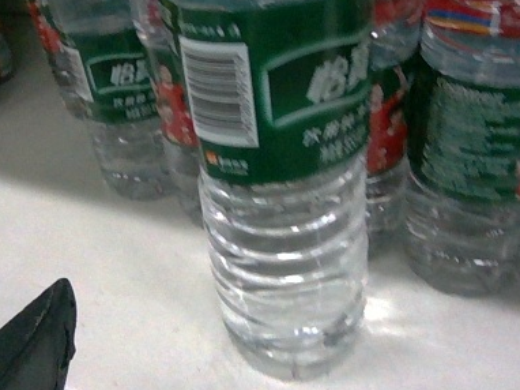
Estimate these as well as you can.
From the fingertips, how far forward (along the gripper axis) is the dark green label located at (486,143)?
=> 4.3 inches
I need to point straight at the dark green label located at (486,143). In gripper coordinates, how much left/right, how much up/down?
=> 3.1 inches to the right and 0.9 inches down
